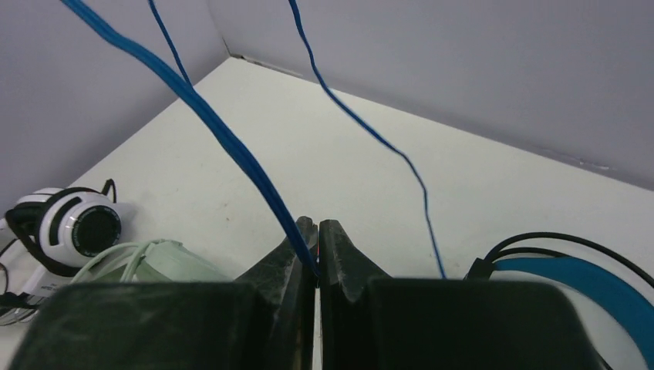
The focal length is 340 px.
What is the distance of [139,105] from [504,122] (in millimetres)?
647

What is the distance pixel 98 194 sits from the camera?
44.3cm

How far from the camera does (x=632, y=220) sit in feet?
1.22

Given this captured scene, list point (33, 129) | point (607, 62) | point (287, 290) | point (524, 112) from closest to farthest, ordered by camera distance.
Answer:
point (287, 290) < point (607, 62) < point (524, 112) < point (33, 129)

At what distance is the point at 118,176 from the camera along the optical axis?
1.855 ft

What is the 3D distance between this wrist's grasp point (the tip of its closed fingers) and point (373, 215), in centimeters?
29.4

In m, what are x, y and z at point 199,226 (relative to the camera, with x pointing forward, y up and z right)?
(0.472, -0.059, -0.177)

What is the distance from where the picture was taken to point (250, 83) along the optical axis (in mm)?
665

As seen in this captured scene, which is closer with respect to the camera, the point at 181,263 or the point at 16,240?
the point at 181,263

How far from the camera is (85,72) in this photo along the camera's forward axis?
560 mm

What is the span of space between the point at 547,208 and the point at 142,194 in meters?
0.57

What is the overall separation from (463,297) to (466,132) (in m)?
0.51

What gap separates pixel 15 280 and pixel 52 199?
0.555ft

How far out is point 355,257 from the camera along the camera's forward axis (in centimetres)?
9.6

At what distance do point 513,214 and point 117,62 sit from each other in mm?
678

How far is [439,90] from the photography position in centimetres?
48.2

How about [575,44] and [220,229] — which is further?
[220,229]

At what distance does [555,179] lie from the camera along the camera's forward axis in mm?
419

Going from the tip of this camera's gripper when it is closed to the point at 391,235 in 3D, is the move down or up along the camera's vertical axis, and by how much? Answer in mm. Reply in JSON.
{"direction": "down", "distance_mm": 45}

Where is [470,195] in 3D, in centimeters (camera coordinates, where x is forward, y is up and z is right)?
(42.8, -1.4, 18.7)

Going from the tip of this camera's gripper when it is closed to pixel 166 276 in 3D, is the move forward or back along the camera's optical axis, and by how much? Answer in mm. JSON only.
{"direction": "forward", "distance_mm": 175}

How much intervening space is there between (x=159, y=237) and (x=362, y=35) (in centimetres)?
41.6

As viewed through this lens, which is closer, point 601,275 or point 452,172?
point 601,275

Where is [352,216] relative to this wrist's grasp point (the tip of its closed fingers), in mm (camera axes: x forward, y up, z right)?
(290, -24, 39)

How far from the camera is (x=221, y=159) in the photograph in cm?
54.6

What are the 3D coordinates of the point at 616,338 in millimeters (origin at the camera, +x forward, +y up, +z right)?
(309, -144, 273)

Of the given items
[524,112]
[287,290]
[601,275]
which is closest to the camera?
[287,290]
